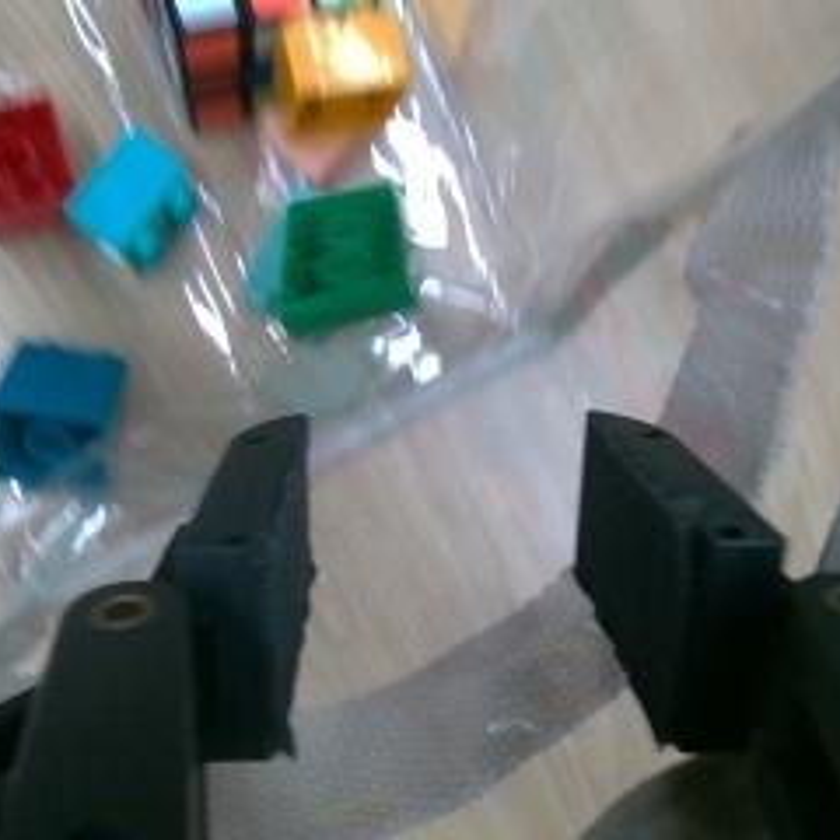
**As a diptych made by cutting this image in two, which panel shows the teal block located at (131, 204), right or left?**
left

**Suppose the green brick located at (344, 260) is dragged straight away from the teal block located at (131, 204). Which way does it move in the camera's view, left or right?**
right

